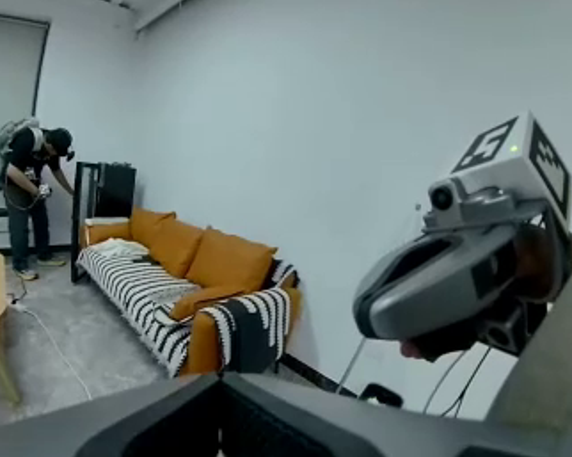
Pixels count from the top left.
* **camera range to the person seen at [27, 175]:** 62.7 inches
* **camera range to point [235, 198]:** 70.6 inches
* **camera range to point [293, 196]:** 61.1 inches
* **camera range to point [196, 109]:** 79.0 inches
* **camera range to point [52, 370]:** 35.9 inches
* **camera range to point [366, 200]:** 52.6 inches
